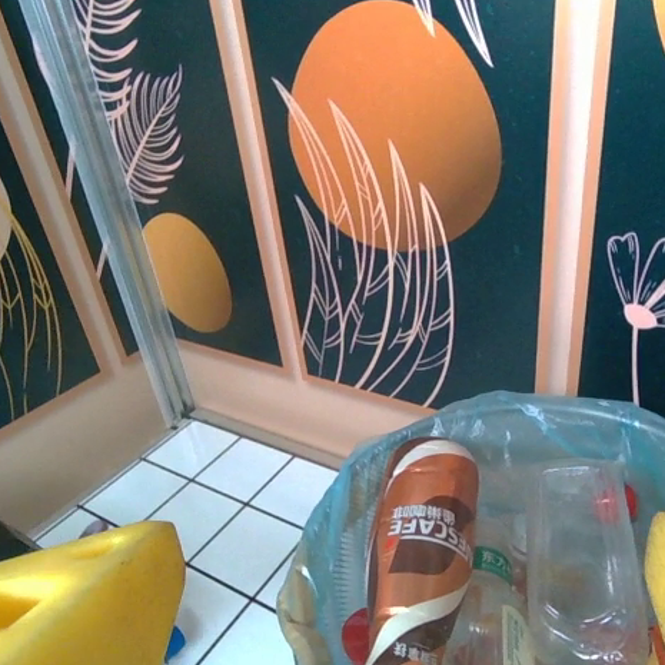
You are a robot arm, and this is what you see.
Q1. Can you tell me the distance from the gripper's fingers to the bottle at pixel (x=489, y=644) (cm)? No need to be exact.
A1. roughly 24 cm

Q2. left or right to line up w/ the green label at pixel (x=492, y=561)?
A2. right

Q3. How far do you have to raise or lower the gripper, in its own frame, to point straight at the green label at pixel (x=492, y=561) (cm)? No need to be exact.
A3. down: 20 cm

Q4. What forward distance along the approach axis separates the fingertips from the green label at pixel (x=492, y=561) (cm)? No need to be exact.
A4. roughly 18 cm

